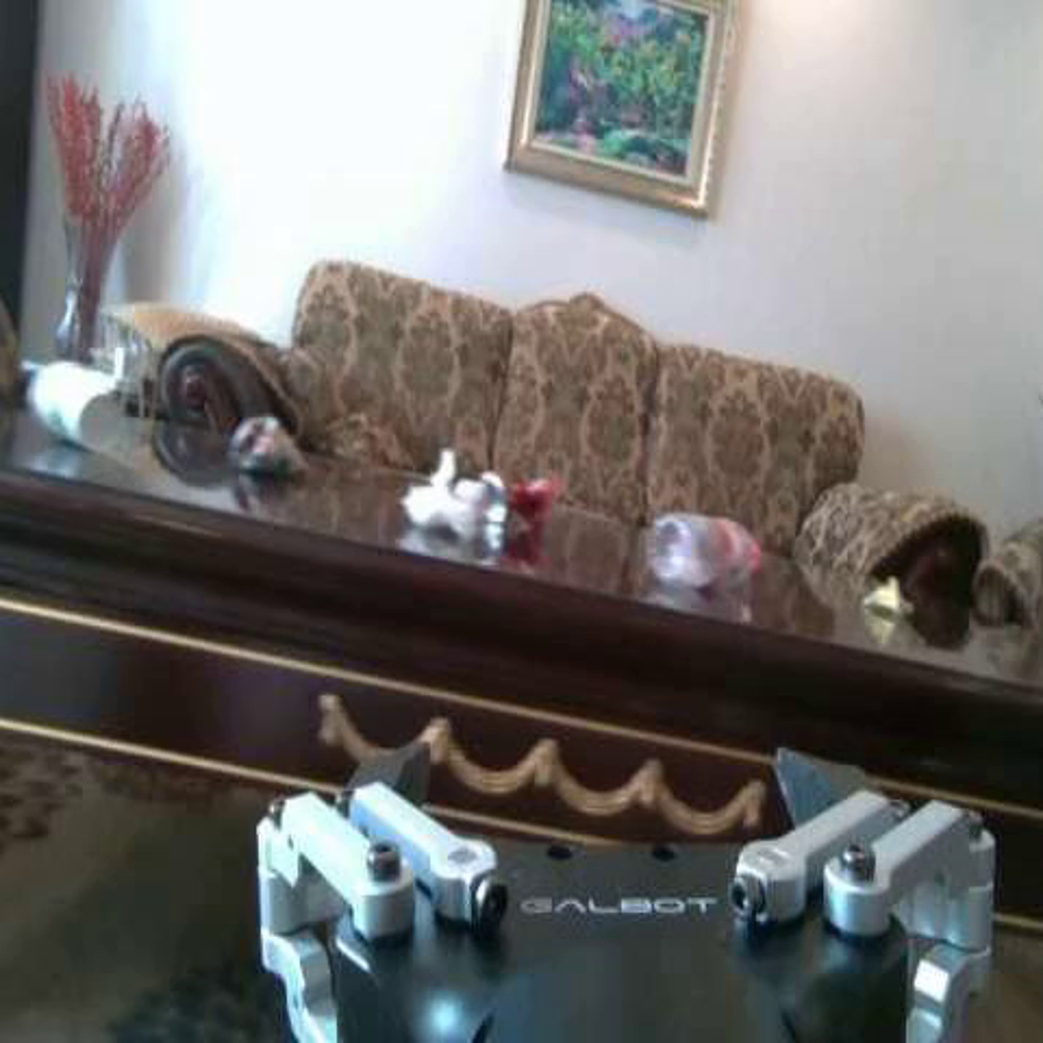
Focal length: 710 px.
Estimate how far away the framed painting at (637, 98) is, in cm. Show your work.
Actual size ≈ 78.9 cm
Edge pixels: (517, 83), (722, 109)
Apparent size = √((722 - 517)² + (109 - 83)²) = 207 px
Distance from the camera = focal length · actual size / apparent size = 710 · 78.9 / 207 = 270.6 cm
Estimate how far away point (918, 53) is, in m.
2.738
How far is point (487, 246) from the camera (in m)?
2.736
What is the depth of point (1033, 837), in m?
0.746
